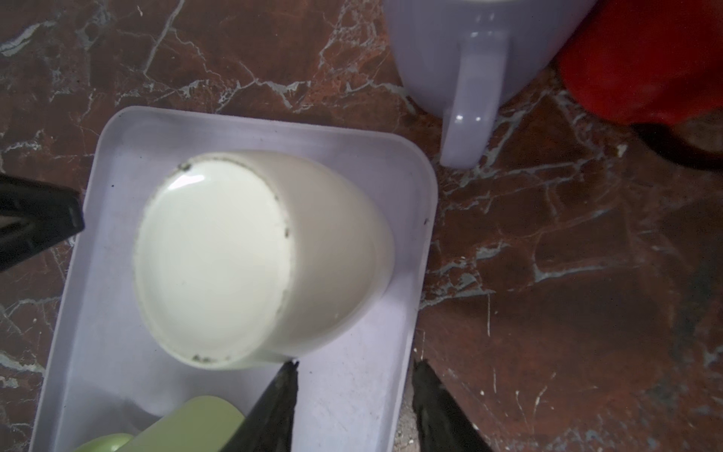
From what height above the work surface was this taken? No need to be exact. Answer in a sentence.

The lens's height over the work surface is 162 mm.

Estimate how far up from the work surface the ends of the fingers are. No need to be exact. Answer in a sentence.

The tool tip's height over the work surface is 67 mm.

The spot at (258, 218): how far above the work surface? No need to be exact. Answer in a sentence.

Measured up from the work surface, the spot at (258, 218) is at 105 mm.

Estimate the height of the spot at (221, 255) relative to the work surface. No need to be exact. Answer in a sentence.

Relative to the work surface, the height of the spot at (221, 255) is 103 mm.

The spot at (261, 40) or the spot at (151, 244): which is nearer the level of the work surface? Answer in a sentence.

Of the spot at (261, 40) and the spot at (151, 244), the spot at (261, 40) is lower.

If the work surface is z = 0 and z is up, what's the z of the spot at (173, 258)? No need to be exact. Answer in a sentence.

The spot at (173, 258) is 102 mm above the work surface.

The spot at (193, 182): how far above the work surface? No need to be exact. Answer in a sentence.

The spot at (193, 182) is 104 mm above the work surface.

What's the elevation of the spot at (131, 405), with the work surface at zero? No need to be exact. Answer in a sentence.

Measured up from the work surface, the spot at (131, 405) is at 0 mm.

